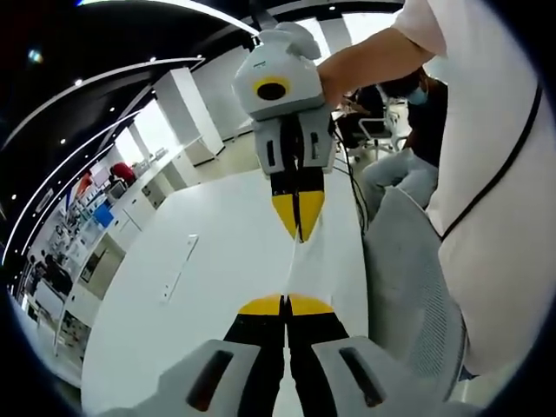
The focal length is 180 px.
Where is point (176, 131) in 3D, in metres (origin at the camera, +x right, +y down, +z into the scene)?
(-2.509, -1.817, 3.574)

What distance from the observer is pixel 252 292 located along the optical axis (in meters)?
0.416

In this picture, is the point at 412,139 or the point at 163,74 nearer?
the point at 412,139

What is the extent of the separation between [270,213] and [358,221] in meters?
0.293

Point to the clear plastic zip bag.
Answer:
(293, 265)

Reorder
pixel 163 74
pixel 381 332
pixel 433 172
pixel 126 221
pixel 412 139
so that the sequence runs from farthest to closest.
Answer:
pixel 163 74 → pixel 126 221 → pixel 412 139 → pixel 433 172 → pixel 381 332

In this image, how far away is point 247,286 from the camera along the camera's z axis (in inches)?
17.14

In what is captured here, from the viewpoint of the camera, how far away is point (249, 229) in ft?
1.959

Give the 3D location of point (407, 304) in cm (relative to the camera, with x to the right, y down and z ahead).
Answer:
(21.2, 16.4, 22.7)

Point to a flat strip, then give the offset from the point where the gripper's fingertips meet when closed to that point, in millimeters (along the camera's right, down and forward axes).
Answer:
(175, 271), offset (-378, 176, 426)

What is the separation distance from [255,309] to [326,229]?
43.2 cm

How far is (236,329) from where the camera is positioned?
6.6cm

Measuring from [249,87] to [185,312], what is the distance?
55.0cm

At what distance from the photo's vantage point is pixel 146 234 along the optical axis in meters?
0.850

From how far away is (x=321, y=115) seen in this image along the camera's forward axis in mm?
156

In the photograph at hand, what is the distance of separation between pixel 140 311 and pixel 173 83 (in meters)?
4.306

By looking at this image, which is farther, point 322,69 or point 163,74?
point 163,74

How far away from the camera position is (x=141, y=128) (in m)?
3.943

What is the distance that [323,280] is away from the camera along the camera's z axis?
1.268 ft

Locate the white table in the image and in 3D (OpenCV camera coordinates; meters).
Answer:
(217, 253), at (-0.211, 0.147, 0.560)
